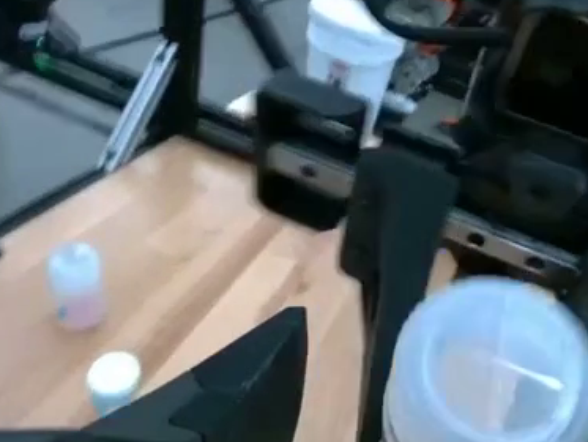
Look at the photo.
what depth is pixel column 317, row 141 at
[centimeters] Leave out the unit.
16.7
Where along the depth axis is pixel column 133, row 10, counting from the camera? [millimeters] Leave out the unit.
3282
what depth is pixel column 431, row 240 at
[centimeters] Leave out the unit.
13.3
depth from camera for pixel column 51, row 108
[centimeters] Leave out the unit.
237.1
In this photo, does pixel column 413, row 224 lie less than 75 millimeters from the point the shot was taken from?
No
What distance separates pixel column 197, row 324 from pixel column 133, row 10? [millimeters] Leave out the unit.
3286
